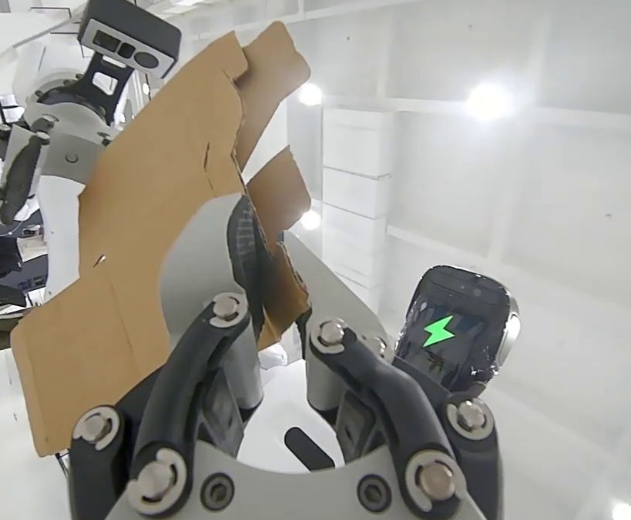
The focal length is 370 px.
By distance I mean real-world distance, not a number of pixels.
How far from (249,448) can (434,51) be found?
16.799ft

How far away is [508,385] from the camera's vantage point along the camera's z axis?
4280mm

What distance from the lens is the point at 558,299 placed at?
12.346 ft

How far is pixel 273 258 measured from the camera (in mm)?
117

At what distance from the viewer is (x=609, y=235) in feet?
11.10

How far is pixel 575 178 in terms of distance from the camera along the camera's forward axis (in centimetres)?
358.2

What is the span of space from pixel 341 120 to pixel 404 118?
1.03 m

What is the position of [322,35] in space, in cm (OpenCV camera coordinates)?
(11.6, -349.1, 546.9)

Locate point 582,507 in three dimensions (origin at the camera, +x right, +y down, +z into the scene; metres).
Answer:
(2.770, 2.574, 3.868)

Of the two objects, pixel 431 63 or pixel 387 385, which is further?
pixel 431 63

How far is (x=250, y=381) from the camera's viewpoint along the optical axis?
0.318 feet

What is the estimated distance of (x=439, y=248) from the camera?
508.5 cm

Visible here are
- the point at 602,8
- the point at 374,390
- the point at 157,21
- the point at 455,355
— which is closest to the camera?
the point at 374,390

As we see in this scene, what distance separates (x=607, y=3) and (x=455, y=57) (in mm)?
1529

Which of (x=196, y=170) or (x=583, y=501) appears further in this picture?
(x=583, y=501)

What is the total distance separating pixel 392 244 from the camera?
5.73m

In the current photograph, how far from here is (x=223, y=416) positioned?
0.09 meters

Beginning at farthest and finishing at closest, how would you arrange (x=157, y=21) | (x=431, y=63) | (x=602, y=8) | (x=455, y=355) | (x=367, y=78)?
(x=367, y=78)
(x=431, y=63)
(x=602, y=8)
(x=455, y=355)
(x=157, y=21)

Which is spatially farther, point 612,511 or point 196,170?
point 612,511

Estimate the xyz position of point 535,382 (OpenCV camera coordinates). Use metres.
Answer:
(2.347, 1.312, 4.062)

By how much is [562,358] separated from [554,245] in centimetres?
114.2

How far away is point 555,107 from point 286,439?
4.38 metres

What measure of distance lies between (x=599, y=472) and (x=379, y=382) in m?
5.04
